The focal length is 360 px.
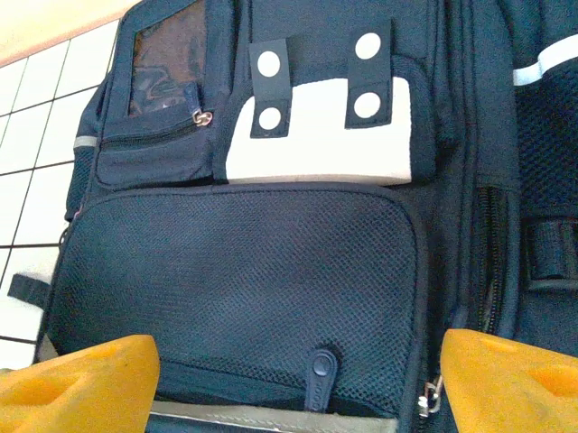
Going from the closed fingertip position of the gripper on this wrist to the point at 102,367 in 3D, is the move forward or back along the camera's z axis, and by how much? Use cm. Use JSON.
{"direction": "back", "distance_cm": 2.0}

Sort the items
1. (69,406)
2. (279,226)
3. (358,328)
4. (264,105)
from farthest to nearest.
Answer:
(264,105) → (279,226) → (358,328) → (69,406)

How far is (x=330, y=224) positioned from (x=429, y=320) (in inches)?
2.34

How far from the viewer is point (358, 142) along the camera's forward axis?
180mm

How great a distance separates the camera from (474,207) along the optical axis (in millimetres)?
158

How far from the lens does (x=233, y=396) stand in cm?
16.7

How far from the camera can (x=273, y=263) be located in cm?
17.5

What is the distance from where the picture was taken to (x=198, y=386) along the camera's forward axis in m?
0.177

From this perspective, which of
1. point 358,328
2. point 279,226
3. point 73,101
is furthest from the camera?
point 73,101

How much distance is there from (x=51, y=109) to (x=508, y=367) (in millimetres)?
565

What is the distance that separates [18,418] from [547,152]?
19.8 cm

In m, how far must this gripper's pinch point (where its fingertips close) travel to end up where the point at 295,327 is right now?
0.071

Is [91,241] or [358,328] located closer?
[358,328]

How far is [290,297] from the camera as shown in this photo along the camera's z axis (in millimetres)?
167

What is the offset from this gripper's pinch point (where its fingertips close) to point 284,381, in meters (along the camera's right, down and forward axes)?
(-0.004, 0.037, 0.064)

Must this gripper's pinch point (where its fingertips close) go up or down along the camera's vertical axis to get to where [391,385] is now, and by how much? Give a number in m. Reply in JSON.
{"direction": "down", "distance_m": 0.031}

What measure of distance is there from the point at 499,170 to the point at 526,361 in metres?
0.110

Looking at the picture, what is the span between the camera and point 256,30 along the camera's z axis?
23.1 centimetres

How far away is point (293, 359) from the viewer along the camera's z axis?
0.159m

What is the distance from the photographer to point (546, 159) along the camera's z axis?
6.17 inches

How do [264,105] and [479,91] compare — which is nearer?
[479,91]

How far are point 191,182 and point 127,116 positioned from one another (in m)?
0.090

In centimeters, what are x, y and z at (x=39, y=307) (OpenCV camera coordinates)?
(-25.6, 8.9, 36.2)

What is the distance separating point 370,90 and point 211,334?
0.149 metres

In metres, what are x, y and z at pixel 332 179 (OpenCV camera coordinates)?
(0.023, -0.021, 0.185)

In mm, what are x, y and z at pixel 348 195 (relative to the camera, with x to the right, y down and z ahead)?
(28, -12, 168)
